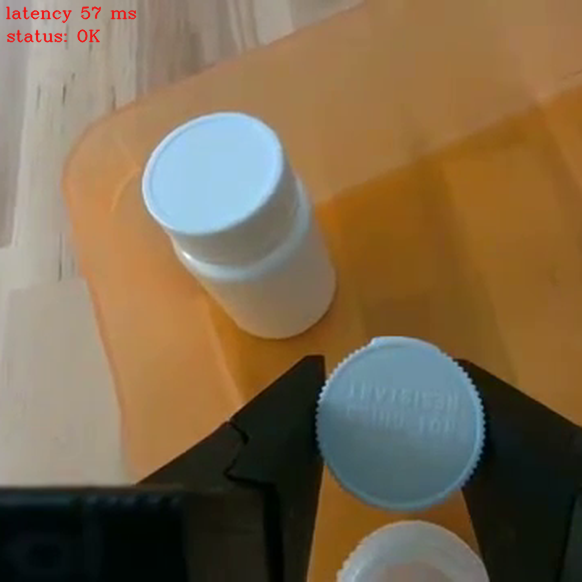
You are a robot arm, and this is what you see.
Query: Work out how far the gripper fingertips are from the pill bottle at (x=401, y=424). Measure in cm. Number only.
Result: 2.8
